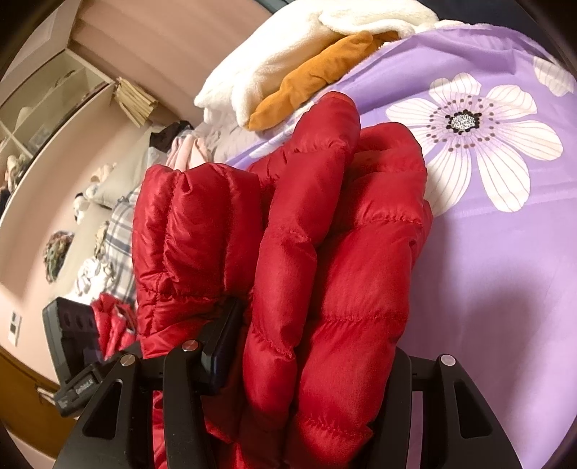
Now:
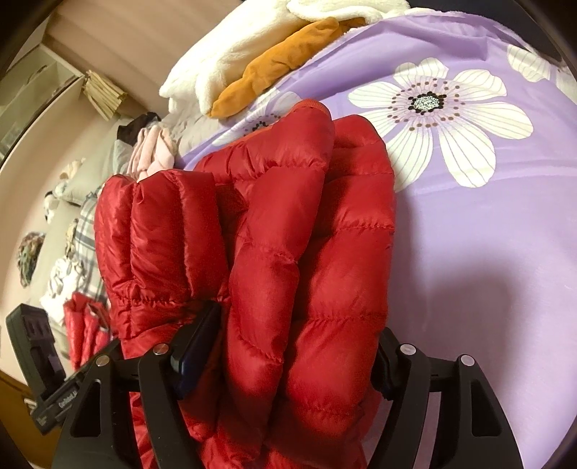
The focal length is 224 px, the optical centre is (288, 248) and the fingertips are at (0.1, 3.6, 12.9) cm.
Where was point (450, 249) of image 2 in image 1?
[486, 274]
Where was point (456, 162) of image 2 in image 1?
[493, 185]
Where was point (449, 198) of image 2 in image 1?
[488, 223]
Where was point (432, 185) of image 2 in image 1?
[472, 208]
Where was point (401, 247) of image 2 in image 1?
[441, 270]
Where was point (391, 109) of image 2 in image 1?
[429, 127]
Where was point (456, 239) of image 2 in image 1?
[492, 264]
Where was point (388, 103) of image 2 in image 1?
[426, 121]
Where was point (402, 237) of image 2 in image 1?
[443, 260]
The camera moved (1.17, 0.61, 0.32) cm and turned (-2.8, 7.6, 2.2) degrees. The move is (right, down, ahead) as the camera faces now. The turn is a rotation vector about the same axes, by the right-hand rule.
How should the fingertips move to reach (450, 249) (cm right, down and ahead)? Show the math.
In image 1: (486, 274)
Lens distortion: too large to triangulate
Estimated depth ≈ 11.2 cm
Right of the camera ≈ 10.1 cm
Down from the camera ≈ 0.0 cm
Offset = (right, down, depth) - fingertips = (10.1, 0.0, 11.2) - (0.1, 3.6, 12.9) = (10.0, -3.6, -1.7) cm
Is that point where the fingertips would close? no
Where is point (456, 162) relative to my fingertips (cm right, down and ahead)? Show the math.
In image 1: (493, 185)
Lens distortion: too large to triangulate
Estimated depth ≈ 12.7 cm
Right of the camera ≈ 12.9 cm
Down from the camera ≈ -6.6 cm
Offset = (right, down, depth) - fingertips = (12.9, -6.6, 12.7) - (0.1, 3.6, 12.9) = (12.8, -10.2, -0.2) cm
Is that point where the fingertips would close? no
